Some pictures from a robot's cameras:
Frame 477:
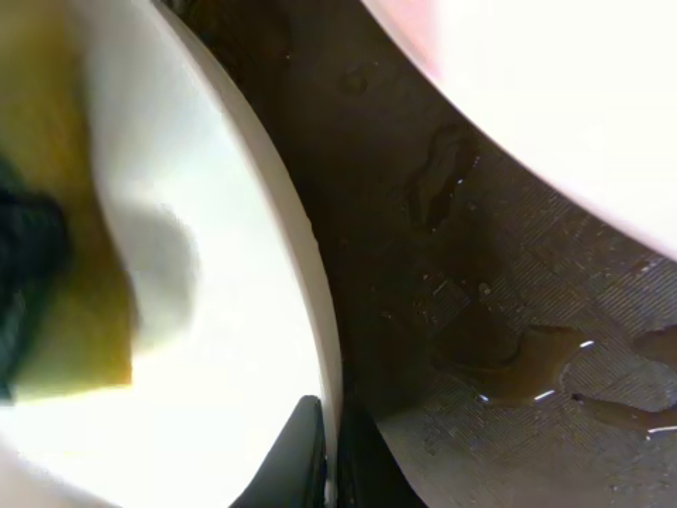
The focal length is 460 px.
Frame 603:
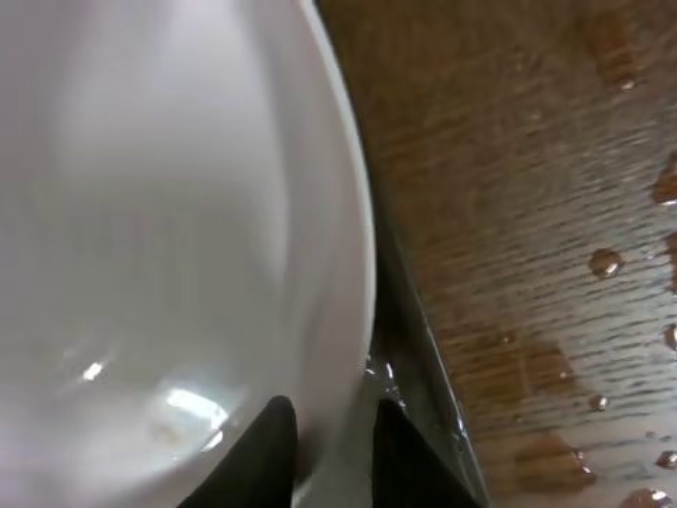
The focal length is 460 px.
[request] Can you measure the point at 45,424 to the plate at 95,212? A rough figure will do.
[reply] Roughly 7 cm.
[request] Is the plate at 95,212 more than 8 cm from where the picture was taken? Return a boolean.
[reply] True
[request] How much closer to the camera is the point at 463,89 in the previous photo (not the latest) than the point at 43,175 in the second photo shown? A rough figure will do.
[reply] 4 cm.
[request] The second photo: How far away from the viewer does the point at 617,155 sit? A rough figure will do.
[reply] Roughly 9 cm.
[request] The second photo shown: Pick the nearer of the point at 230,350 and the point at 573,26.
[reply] The point at 573,26.
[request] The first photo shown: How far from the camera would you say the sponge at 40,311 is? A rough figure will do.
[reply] Roughly 12 cm.
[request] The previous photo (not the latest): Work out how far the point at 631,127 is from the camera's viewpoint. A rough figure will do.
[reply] Roughly 7 cm.
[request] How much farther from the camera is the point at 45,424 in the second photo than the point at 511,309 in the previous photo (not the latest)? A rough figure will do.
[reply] 5 cm.
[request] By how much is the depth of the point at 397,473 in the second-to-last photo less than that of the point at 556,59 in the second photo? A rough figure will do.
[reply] 2 cm.
